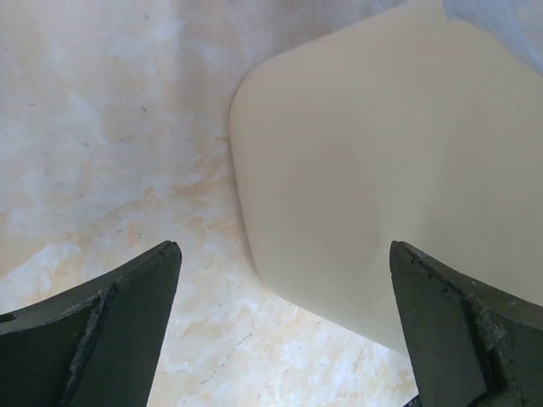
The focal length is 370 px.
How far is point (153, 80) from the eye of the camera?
0.698 feet

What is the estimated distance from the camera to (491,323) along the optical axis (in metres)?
0.075

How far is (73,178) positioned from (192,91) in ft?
0.286

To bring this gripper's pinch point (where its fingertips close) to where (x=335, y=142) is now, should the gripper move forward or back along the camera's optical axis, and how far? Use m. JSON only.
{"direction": "forward", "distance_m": 0.025}

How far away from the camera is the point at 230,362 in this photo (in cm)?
26.4

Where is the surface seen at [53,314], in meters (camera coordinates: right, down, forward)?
(-0.047, 0.024, 0.079)

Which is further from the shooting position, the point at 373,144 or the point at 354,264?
the point at 354,264

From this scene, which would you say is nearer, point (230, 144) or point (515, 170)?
point (515, 170)

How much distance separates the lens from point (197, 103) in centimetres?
23.3

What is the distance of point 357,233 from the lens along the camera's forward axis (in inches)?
6.87

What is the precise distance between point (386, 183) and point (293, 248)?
83 millimetres

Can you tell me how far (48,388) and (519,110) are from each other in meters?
0.144

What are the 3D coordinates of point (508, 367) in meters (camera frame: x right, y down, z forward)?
(0.047, 0.032, 0.070)

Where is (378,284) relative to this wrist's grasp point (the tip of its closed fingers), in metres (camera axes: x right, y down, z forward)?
(0.046, 0.019, 0.022)

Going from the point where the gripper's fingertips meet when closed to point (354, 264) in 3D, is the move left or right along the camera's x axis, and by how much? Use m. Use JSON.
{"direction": "right", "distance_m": 0.036}

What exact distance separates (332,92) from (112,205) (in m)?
0.131

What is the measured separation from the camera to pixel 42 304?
88 millimetres

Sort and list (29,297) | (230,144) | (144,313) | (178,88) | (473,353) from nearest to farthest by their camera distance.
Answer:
(473,353) → (144,313) → (29,297) → (178,88) → (230,144)

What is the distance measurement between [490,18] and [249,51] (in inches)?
6.72

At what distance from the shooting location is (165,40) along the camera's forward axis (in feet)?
0.708

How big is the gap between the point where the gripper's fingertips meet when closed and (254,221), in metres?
0.101

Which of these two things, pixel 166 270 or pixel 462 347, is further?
pixel 166 270

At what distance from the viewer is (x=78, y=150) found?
19.0cm

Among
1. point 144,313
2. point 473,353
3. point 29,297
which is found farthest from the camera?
point 29,297

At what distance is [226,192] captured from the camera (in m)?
0.253

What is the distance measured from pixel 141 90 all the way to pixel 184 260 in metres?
0.105

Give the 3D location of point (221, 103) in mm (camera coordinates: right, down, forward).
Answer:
(-33, -66, 245)
